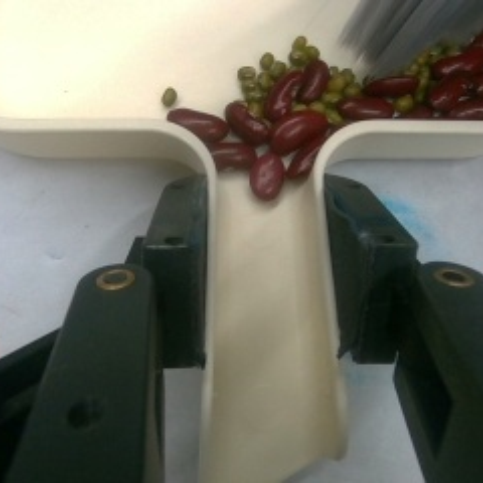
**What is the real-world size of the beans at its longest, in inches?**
0.5 in

